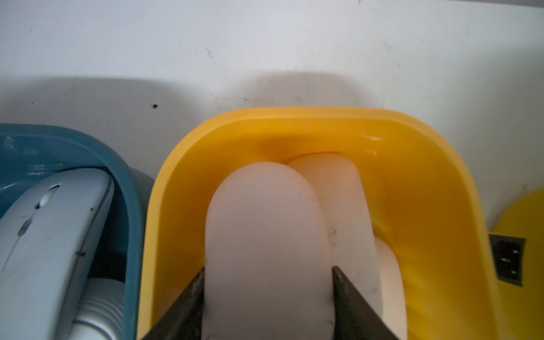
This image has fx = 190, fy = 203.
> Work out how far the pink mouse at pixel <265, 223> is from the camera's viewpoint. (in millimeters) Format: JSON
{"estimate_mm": 80}
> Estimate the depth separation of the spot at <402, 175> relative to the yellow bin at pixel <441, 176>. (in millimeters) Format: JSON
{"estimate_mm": 23}
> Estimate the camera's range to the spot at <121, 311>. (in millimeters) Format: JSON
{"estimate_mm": 113}
